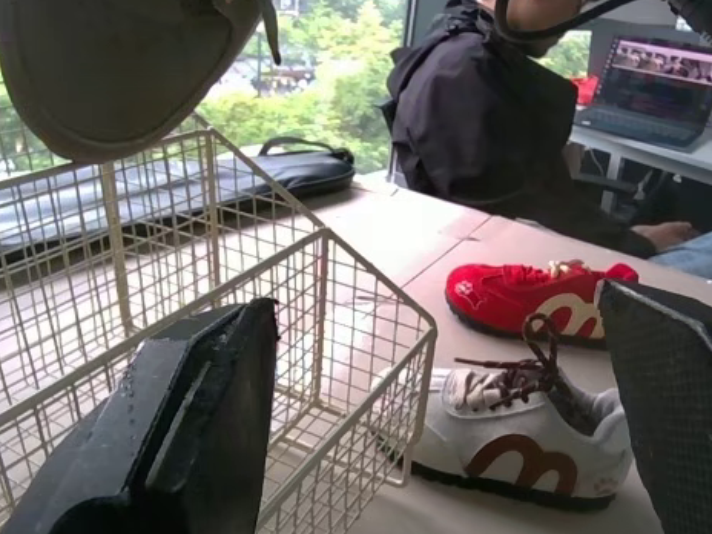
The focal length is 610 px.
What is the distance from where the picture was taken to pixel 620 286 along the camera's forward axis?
98 millimetres

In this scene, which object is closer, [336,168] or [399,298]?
[399,298]

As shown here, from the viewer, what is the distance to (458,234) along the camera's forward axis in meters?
0.70

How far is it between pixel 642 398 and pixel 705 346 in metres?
0.02

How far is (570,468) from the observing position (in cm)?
33.2

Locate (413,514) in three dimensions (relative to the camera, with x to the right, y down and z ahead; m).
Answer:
(0.032, 0.136, 0.332)

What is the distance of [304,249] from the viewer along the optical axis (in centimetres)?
32.9

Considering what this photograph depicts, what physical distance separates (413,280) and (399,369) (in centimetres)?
29.6

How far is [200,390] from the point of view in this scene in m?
0.07

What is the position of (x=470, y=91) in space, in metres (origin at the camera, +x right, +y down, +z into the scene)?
(0.179, -0.277, 0.942)

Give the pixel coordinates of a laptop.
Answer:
(657,82)

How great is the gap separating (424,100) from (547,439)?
0.74 m

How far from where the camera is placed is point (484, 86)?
0.94 meters

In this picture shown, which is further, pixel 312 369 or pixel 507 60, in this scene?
pixel 507 60

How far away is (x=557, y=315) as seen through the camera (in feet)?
1.61

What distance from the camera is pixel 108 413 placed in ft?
0.21

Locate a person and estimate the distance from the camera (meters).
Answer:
(496,108), 0.939 meters

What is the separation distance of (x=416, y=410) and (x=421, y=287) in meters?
0.25

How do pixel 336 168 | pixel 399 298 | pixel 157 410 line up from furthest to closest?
pixel 336 168 > pixel 399 298 > pixel 157 410
